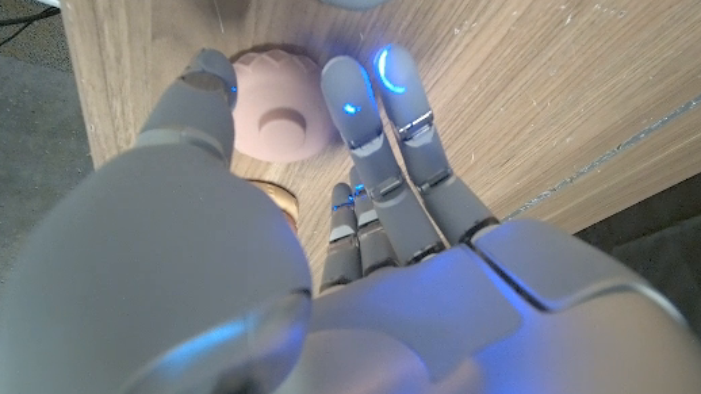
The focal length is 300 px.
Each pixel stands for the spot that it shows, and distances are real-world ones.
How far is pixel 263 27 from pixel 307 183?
0.133 meters

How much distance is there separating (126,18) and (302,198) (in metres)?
0.172

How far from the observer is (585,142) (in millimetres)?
297

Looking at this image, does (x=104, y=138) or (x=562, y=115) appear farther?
(x=562, y=115)

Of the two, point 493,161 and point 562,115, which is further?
point 493,161

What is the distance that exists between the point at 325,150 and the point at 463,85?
0.109 meters

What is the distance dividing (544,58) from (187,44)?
216 mm

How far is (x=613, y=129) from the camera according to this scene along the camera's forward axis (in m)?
0.284

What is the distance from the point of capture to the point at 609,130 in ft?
0.935

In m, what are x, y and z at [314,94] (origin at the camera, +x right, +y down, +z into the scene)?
(-0.019, -0.053, 0.173)

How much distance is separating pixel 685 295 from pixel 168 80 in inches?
27.13

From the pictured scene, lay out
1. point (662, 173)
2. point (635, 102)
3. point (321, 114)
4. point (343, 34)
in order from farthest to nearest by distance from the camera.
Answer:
point (662, 173) > point (635, 102) > point (321, 114) > point (343, 34)

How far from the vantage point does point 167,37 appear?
0.151 metres

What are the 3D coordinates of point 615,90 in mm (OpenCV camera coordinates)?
(219, -81, 236)

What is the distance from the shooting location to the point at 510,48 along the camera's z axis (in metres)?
0.185

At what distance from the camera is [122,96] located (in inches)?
6.79

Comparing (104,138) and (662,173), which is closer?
(104,138)

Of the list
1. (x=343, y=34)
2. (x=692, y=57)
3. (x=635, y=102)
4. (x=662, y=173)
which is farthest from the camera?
(x=662, y=173)

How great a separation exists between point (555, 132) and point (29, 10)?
1.285 m

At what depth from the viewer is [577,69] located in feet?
0.691

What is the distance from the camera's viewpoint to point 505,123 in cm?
24.9

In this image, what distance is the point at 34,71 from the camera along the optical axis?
1.017 metres

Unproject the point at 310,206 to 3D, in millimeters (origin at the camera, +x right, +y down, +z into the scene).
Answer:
(-38, 9, 303)
